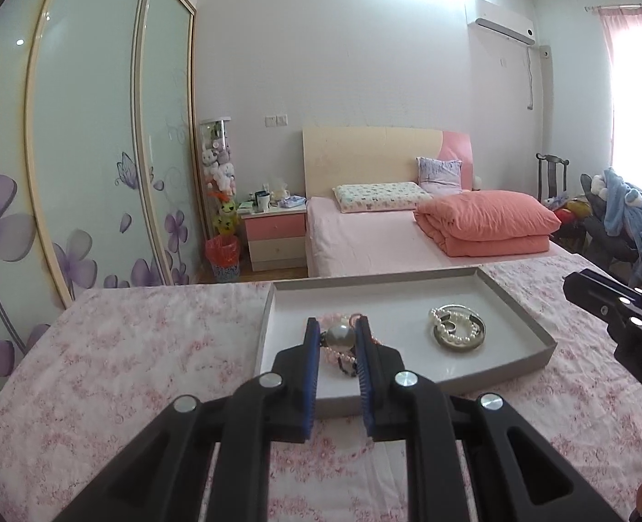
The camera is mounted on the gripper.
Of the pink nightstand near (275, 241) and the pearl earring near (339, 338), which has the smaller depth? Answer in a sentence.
In this photo, of the pink nightstand near (275, 241) and the pearl earring near (339, 338), the one closer to the camera is the pearl earring.

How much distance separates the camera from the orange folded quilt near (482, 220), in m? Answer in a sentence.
The range from the camera to the orange folded quilt near (482, 220) is 1.10 m.

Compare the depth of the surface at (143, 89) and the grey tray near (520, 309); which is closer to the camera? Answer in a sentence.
Looking at the surface at (143, 89) and the grey tray near (520, 309), the camera sits closer to the grey tray near (520, 309).

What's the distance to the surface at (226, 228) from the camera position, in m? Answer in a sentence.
The estimated depth of the surface at (226, 228) from the camera is 2.07 m.

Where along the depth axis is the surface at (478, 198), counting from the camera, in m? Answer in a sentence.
From the viewpoint of this photo, the surface at (478, 198) is 1.22 m away.

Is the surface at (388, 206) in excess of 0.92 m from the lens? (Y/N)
Y

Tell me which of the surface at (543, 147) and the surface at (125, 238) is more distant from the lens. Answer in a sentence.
Of the surface at (543, 147) and the surface at (125, 238), the more remote from the camera is the surface at (543, 147).

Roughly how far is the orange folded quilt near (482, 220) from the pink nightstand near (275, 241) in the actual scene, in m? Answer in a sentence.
The distance from the orange folded quilt near (482, 220) to the pink nightstand near (275, 241) is 1.39 m.

